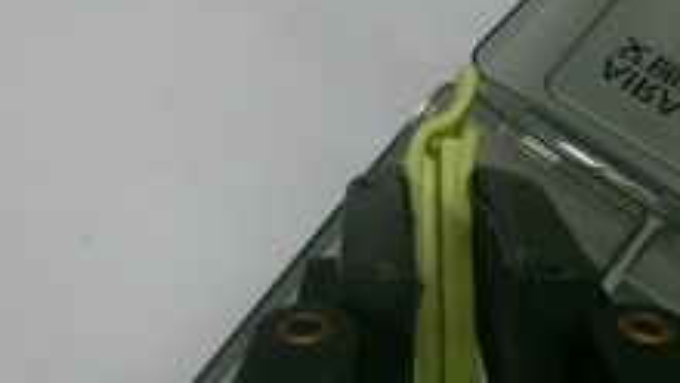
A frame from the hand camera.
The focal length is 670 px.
what depth is the surface at x=100, y=100 at -> 0.201 m.
Give the depth of the surface at x=199, y=149 relative to the camera. -> 0.189 m.
What is the distance between the camera and the surface at x=258, y=168? -> 0.184 m.
depth from camera for the surface at x=85, y=128 -> 0.199 m.
